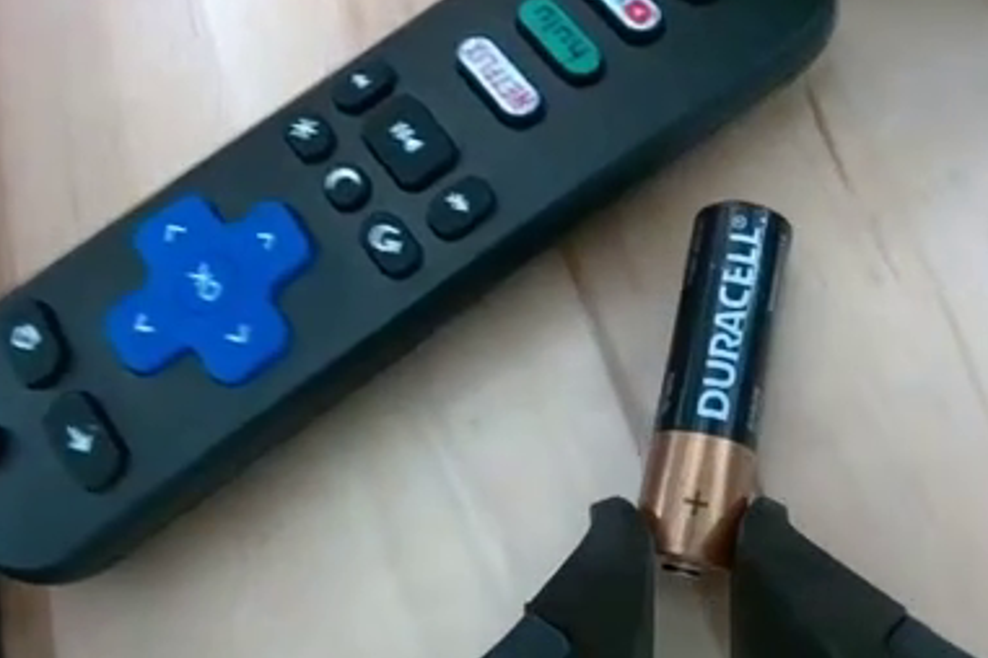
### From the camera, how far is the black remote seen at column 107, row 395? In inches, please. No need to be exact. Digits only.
4

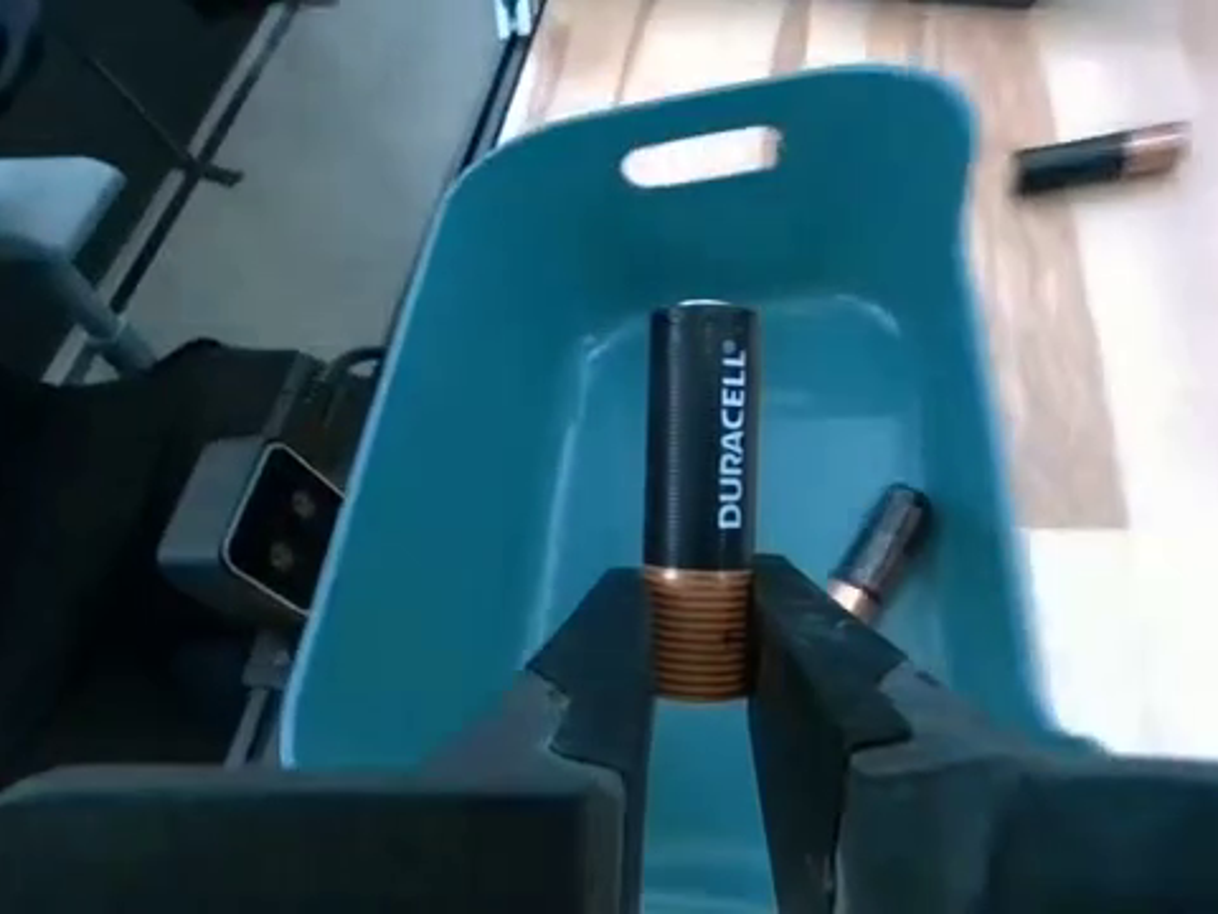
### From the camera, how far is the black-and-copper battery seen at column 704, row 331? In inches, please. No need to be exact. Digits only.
4

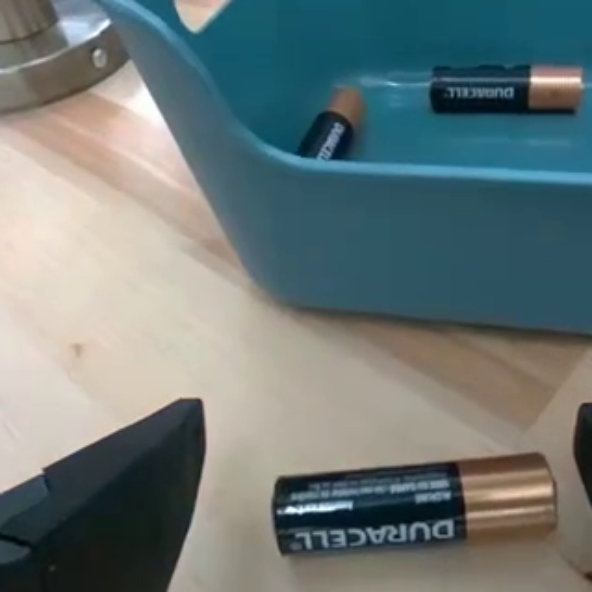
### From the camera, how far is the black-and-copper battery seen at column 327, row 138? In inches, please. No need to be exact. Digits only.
7

